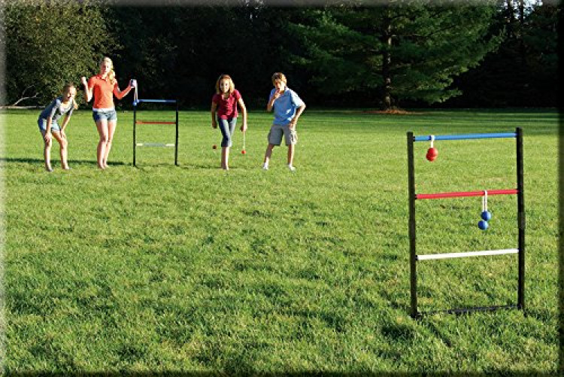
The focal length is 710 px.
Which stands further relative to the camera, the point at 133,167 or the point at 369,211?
the point at 133,167

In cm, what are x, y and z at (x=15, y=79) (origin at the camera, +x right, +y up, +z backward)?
(-1492, 610, -3953)

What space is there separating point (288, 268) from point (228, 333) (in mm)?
1644

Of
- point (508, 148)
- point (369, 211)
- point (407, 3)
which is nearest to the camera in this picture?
point (369, 211)

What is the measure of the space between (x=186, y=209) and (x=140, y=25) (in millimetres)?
47269

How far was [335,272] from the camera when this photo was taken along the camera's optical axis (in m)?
6.06

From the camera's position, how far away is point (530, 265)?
6305 millimetres

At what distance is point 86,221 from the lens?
8242mm

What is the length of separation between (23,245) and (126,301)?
2.30 meters

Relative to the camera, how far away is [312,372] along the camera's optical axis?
401cm

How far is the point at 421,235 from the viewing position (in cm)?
759

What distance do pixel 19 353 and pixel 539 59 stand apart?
55930mm

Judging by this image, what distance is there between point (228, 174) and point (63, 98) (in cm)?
312

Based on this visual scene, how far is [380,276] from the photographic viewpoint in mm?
5934

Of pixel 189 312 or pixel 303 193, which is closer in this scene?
pixel 189 312

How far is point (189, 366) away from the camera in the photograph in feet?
13.4

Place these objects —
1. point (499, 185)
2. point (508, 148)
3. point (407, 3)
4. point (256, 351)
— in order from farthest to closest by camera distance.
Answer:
1. point (407, 3)
2. point (508, 148)
3. point (499, 185)
4. point (256, 351)

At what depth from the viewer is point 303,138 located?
21.7 m

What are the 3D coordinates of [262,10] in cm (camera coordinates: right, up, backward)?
(-161, 1486, -5912)

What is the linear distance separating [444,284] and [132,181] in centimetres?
698

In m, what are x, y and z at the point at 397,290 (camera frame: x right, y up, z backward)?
(0.91, -0.80, -5.56)

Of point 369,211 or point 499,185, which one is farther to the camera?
point 499,185

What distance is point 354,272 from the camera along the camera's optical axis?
607 cm
